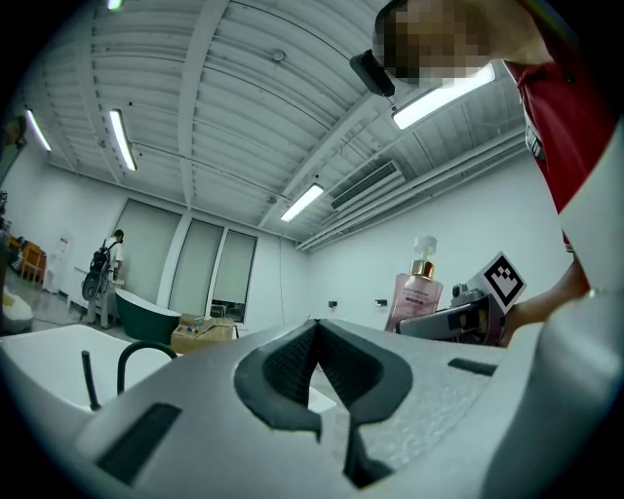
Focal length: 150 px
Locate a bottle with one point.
(416, 291)
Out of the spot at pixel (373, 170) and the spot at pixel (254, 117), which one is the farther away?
the spot at pixel (373, 170)
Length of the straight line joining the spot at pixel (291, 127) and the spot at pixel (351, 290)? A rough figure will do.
300 centimeters
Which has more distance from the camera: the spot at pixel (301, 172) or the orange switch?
no orange switch in view
